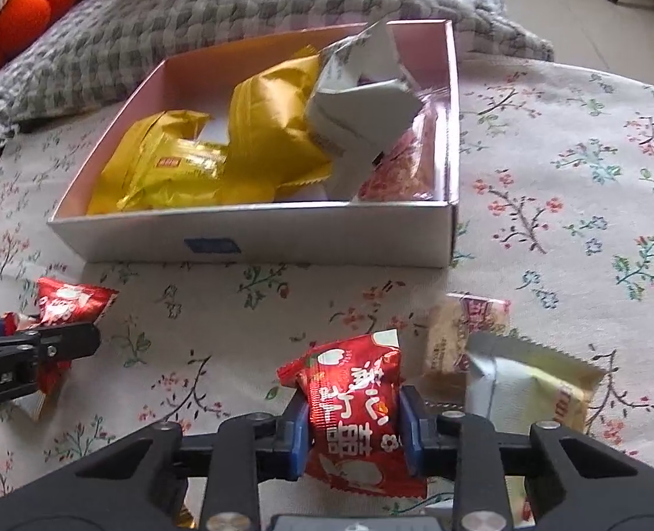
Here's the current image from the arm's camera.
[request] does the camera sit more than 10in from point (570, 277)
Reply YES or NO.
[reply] NO
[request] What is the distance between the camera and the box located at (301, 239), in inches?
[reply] 8.3
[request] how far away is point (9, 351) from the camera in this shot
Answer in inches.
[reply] 5.2
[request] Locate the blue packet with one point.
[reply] No blue packet visible
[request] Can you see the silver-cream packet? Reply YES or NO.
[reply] YES
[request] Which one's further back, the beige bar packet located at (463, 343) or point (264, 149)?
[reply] point (264, 149)
